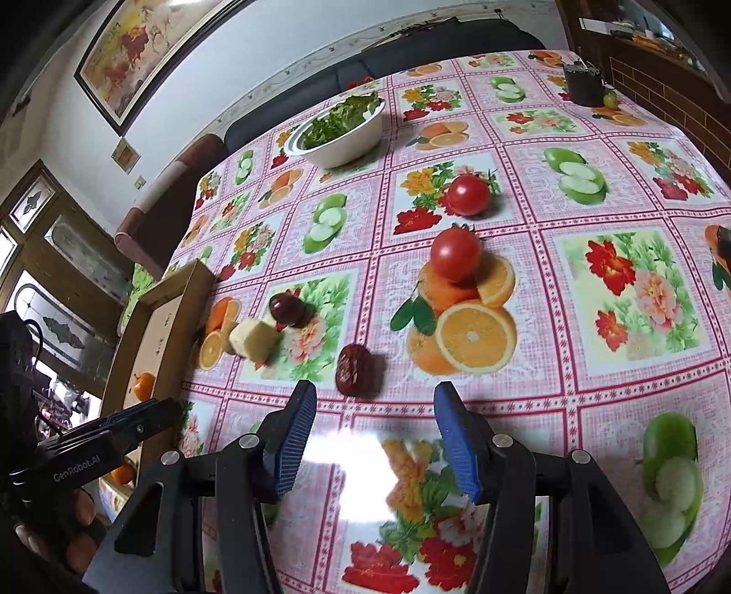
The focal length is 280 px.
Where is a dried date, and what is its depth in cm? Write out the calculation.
Position in the image: (353, 369)
Edge pixels: (350, 395), (359, 344)
Span in pixels = √((359 − 350)² + (395 − 344)²) = 52 px
Actual span ≈ 2.9 cm
Distance = focal length × actual span ÷ span in pixels = 280 × 2.9 ÷ 52 = 15.6 cm
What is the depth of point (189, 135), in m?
1.406
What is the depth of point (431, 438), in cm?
13.1
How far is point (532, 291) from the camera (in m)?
0.148
